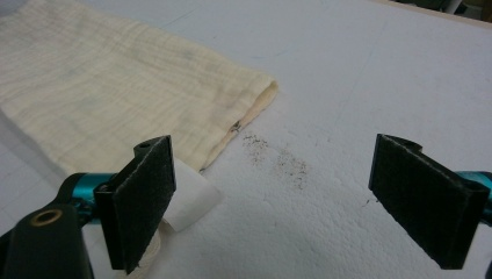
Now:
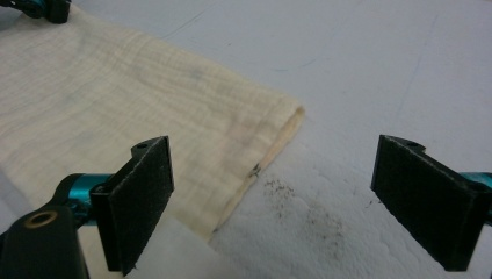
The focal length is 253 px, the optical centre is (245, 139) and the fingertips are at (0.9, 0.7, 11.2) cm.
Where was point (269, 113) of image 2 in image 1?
[249, 85]
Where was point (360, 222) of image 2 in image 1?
[319, 164]
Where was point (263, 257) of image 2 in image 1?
[242, 188]
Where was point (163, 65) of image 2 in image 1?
[158, 48]
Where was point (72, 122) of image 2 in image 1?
[76, 90]
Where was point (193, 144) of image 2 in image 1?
[184, 107]
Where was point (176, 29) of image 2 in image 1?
[169, 23]
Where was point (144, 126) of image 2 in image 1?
[141, 93]
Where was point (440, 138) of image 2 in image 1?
[384, 108]
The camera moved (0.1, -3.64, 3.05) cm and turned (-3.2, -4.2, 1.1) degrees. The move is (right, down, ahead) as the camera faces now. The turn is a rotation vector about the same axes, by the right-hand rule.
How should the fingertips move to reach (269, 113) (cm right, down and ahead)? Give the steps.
In image 1: (249, 85)
Lens distortion: small
Without the rotation = (249, 85) rotated by (3.2, 4.2, -1.1) degrees = (267, 70)
Shift in y = 70 − 113 = -43 px
Pixels from centre = 70 − 139 = -69 px
Depth = (focal length × move down − pixels from centre × move ahead) / shift = (253 × (-3.64) − (-69) × 3.05) / (-43) = (-920.92 − (-210.45)) / (-43) = -710.47 / (-43) = 16.5 cm
Right of the camera = (x − centre x) × depth / focal length = (269 − 245) × 16.5 / 253 = 1.6 cm
Down from the camera = (y − centre y) × depth / focal length = (113 − 139) × 16.5 / 253 = -1.7 cm
Offset = (right, down, depth) − fingertips = (1.6, -1.7, 16.5) − (0.9, 0.7, 11.2) = (0.7, -2.4, 5.3) cm
Would closing now pinch that exact spot? no
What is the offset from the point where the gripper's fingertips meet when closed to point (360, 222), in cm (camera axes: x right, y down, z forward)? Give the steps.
In image 1: (319, 164)
Lens distortion: small
Without the rotation = (319, 164) rotated by (3.2, 4.2, -1.1) degrees = (340, 149)
Shift in y = 149 − 222 = -73 px
Pixels from centre = 149 − 139 = 10 px
Depth = (focal length × move down − pixels from centre × move ahead) / shift = (253 × (-3.64) − 10 × 3.05) / (-73) = (-920.92 − 30.5) / (-73) = -951.42 / (-73) = 13.0 cm
Right of the camera = (x − centre x) × depth / focal length = (360 − 245) × 13.0 / 253 = 5.9 cm
Down from the camera = (y − centre y) × depth / focal length = (222 − 139) × 13.0 / 253 = 4.3 cm
Offset = (right, down, depth) − fingertips = (5.9, 4.3, 13.0) − (0.9, 0.7, 11.2) = (5.0, 3.6, 1.8) cm
Would closing now pinch that exact spot? no
